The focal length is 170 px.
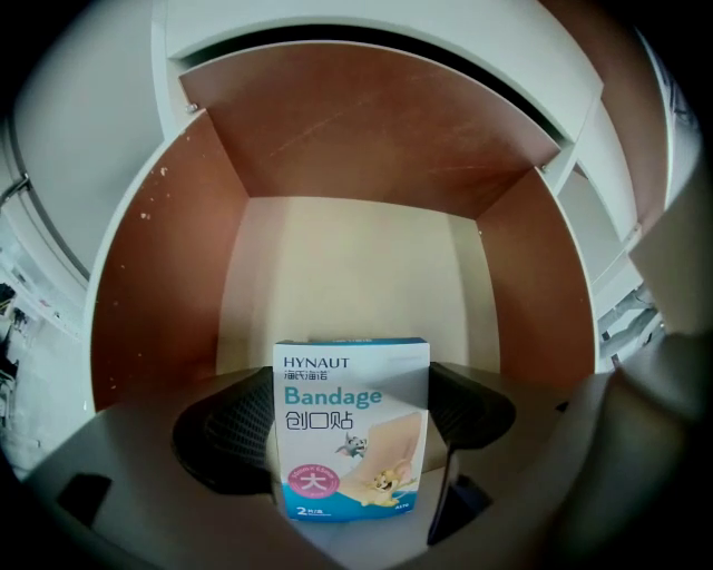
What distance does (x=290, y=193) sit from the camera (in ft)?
0.485

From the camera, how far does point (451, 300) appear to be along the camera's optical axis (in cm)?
14.2

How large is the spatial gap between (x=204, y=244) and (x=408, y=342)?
153mm

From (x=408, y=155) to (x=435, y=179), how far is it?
0.037m

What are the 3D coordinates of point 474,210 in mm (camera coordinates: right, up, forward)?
(137, 86, 160)

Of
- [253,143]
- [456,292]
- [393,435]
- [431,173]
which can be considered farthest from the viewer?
[456,292]

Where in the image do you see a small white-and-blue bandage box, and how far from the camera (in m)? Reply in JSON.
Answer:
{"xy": [351, 429], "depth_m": 0.067}

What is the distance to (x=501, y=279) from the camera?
14.2cm

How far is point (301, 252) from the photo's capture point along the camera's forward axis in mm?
138

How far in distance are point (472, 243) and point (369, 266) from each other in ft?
0.414

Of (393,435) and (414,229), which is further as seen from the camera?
(414,229)

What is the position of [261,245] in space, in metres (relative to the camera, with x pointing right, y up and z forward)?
(-0.082, 0.036, 0.136)

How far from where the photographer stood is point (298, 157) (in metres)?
0.114

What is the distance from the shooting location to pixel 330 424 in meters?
0.067

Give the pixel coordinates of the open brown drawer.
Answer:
[145,301]

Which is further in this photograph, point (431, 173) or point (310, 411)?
point (431, 173)

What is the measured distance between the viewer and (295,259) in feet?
0.447

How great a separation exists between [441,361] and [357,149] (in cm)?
18.5

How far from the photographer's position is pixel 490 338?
0.452 feet
